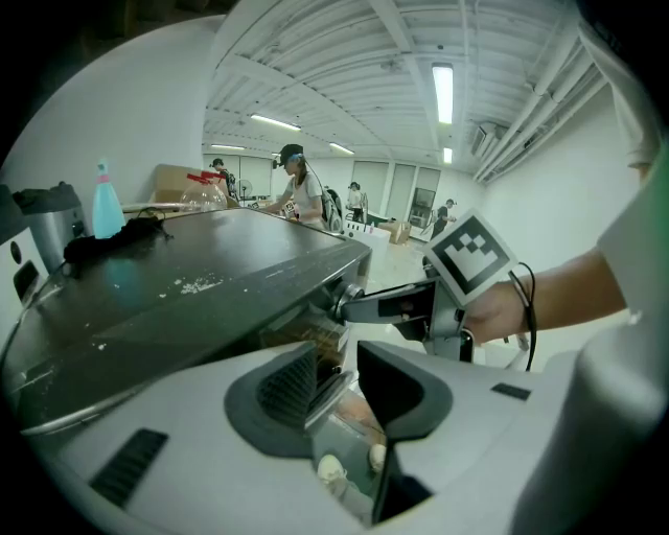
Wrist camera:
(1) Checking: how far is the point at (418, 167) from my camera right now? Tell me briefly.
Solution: Looks like 423.5 centimeters.
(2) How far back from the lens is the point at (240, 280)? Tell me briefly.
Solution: Close to 14.4 centimeters.
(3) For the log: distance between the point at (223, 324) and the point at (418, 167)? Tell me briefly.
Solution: Estimated: 591.1 centimeters.
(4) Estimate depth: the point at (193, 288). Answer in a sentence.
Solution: It's 11.9 centimeters away.
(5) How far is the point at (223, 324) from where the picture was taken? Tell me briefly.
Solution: 9.4 centimeters, roughly.
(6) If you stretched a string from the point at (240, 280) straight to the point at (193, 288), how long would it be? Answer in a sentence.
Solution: They're about 4.7 centimeters apart.
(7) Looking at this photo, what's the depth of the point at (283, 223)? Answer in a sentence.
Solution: It's 37.0 centimeters away.
